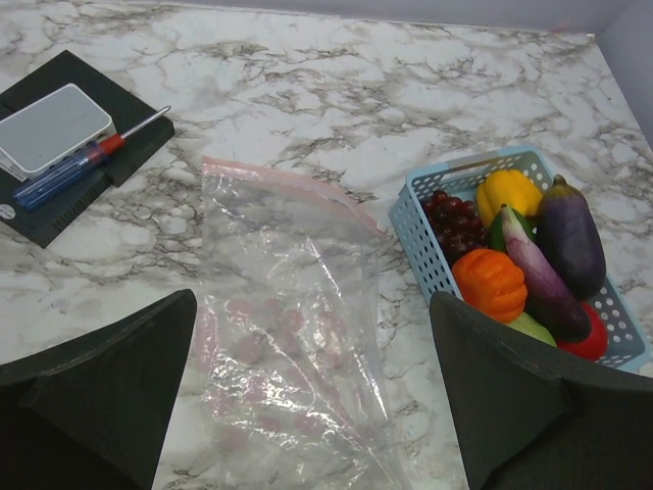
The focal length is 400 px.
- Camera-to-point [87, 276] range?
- Looking through the camera, point [87, 276] is about 0.422 m away.
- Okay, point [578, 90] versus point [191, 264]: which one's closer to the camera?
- From the camera's viewpoint, the closer of point [578, 90] and point [191, 264] is point [191, 264].
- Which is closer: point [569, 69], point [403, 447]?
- Point [569, 69] and point [403, 447] differ in depth, and the closer of them is point [403, 447].
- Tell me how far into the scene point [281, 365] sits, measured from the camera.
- The camera is separated from point [281, 365] by 0.436 m.
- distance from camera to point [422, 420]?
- Seen from the camera, point [422, 420] lies at a depth of 0.452 m.
